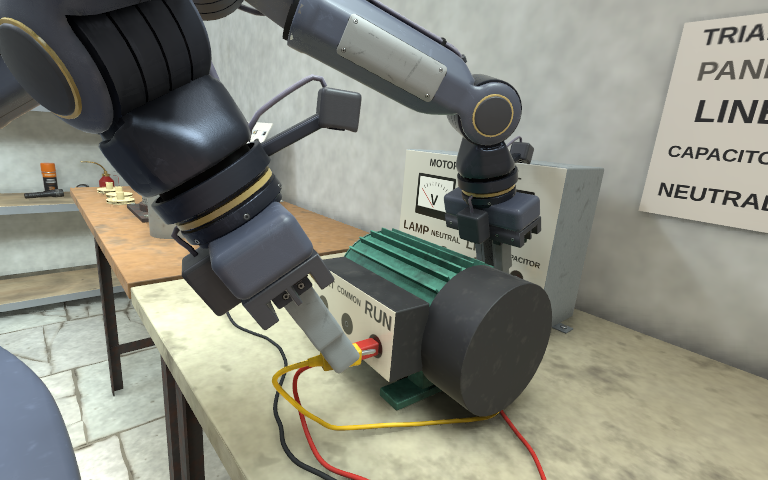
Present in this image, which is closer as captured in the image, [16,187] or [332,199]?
[332,199]

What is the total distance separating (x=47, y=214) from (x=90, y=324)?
80.5 cm

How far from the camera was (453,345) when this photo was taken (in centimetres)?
33.8

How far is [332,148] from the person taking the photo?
1.210 meters

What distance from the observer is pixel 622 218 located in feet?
2.079

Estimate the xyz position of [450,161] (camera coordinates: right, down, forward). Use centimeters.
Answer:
(10.8, -12.8, 65.2)

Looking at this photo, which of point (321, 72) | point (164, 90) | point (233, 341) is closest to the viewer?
point (164, 90)

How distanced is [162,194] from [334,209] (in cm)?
102.9

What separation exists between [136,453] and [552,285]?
4.752 ft

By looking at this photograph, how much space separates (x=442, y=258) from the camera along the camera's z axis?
0.428 metres

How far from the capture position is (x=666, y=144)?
575 mm

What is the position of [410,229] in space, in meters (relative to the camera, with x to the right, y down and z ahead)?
(0.049, -0.019, 0.740)

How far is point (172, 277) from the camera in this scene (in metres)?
0.688

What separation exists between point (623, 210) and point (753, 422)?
12.51 inches

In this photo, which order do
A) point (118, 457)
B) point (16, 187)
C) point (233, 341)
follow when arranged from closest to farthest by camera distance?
point (233, 341)
point (118, 457)
point (16, 187)

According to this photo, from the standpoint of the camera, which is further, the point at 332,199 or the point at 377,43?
the point at 332,199

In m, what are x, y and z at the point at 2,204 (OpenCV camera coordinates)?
(-1.880, -0.175, 1.971)

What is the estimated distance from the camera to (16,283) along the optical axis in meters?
2.269

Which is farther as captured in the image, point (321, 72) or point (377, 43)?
point (321, 72)

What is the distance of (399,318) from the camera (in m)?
0.342

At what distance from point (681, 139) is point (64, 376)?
2.194 metres

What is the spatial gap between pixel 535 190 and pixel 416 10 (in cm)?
58.8

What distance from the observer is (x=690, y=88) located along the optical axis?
54.7 cm
